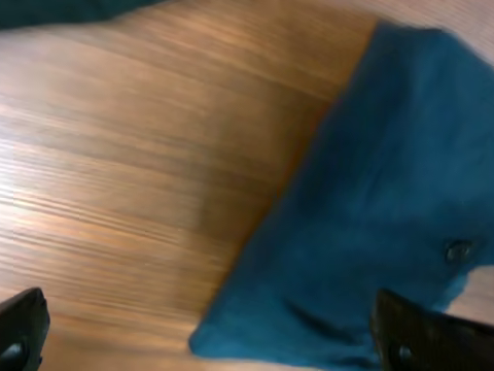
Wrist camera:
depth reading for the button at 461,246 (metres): 0.298
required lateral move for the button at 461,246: right
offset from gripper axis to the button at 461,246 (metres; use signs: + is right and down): 0.226, 0.108
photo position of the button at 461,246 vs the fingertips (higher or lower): higher
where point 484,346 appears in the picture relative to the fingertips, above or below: below
